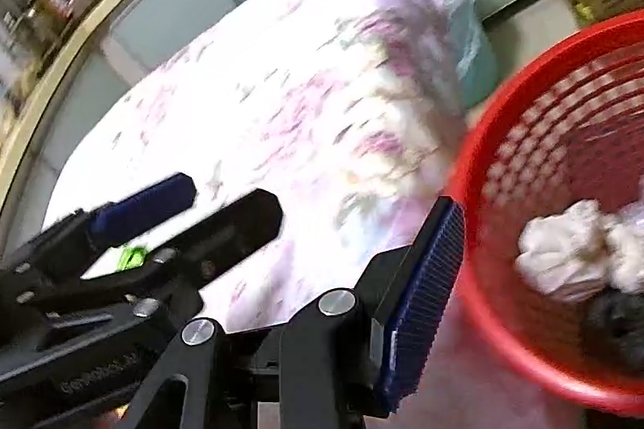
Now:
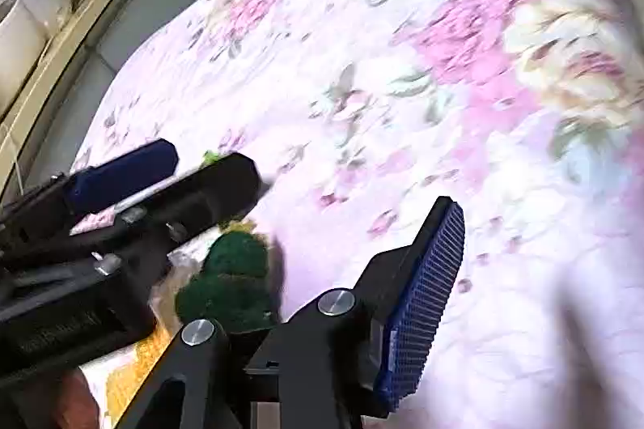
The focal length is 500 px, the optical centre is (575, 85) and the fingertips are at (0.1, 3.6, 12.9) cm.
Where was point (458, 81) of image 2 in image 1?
[285, 168]
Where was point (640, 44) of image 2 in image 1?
[431, 113]
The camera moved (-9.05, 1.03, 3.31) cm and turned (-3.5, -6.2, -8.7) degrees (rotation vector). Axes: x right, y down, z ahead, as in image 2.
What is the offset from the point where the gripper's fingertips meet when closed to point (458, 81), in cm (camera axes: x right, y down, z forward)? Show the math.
Same point in image 1: (285, 168)
Lens distortion: too large to triangulate
Depth: about 24.7 cm
Right of the camera = (x - centre x) * depth / focal length = (458 - 575) * 24.7 / 500 = -5.8 cm
Down from the camera = (y - centre y) * depth / focal length = (81 - 85) * 24.7 / 500 = -0.2 cm
From the fingertips = (right, down, depth) - fingertips = (-5.8, -0.2, 24.7) - (0.1, 3.6, 12.9) = (-5.9, -3.8, 11.8) cm
Between the fingers? no
